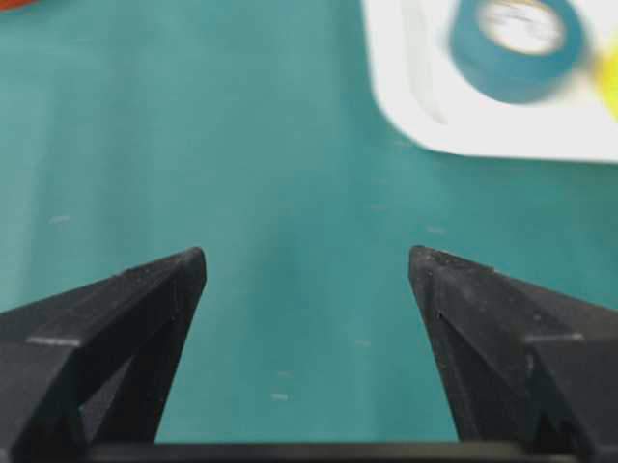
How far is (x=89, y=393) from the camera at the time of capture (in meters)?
0.093

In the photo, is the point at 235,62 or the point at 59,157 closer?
the point at 59,157

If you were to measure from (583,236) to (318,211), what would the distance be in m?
0.124

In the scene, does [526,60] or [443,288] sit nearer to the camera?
[443,288]

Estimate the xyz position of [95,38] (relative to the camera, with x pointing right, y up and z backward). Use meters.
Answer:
(-0.105, 0.102, -0.314)

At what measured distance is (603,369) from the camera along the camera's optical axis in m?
0.080

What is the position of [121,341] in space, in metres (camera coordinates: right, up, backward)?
(-0.031, -0.017, -0.105)

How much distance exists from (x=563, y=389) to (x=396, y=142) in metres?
0.236

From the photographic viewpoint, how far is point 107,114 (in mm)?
296

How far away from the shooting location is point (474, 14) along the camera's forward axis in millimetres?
317

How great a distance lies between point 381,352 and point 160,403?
5.80 inches

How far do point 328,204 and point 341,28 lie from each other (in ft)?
0.345

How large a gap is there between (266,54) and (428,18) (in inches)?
3.54

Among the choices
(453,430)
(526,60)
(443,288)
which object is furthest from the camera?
(526,60)

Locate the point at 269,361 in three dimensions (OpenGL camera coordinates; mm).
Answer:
(-14, -49, -254)

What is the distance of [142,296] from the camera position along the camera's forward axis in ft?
0.372

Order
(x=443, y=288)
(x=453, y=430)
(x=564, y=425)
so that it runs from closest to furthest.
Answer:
(x=564, y=425) < (x=443, y=288) < (x=453, y=430)

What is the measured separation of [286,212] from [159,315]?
163 millimetres

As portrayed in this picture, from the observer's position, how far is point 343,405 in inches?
9.82

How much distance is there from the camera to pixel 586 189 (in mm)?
303

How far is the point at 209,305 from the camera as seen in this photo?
10.30 inches

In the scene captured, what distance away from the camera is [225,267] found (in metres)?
0.269
